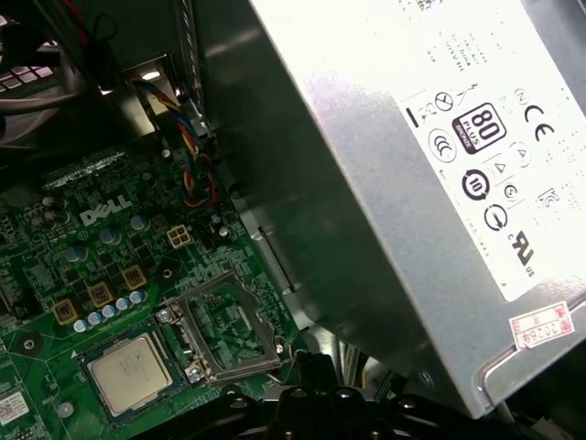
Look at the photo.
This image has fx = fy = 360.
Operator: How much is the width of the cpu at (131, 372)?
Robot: Around 3.4 cm across.
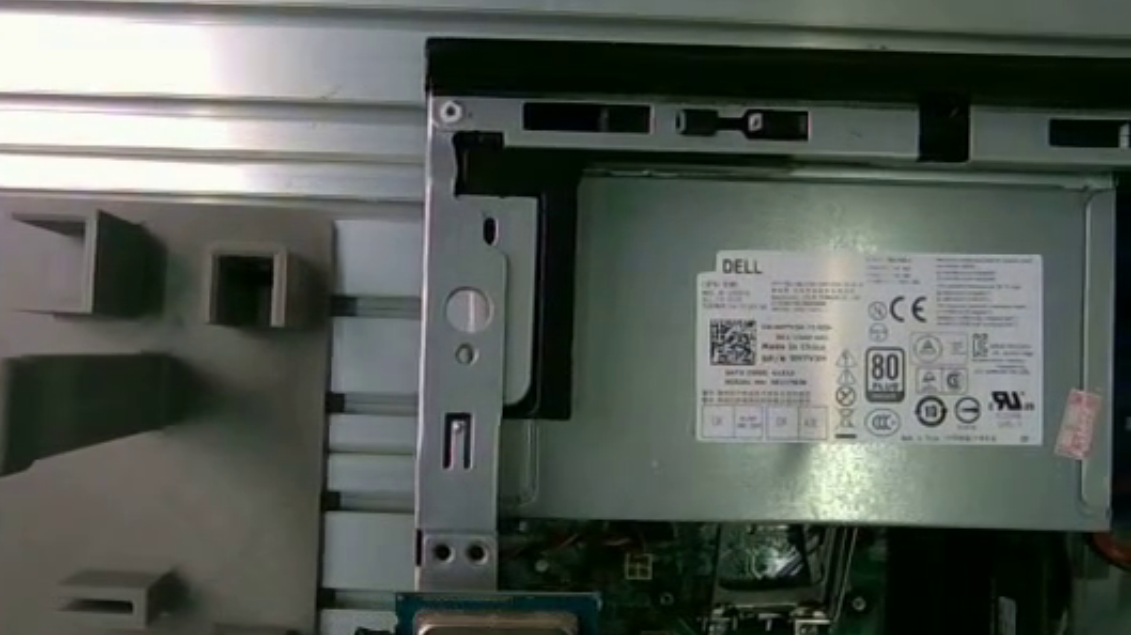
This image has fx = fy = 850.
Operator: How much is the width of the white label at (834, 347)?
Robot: Around 4.2 cm across.
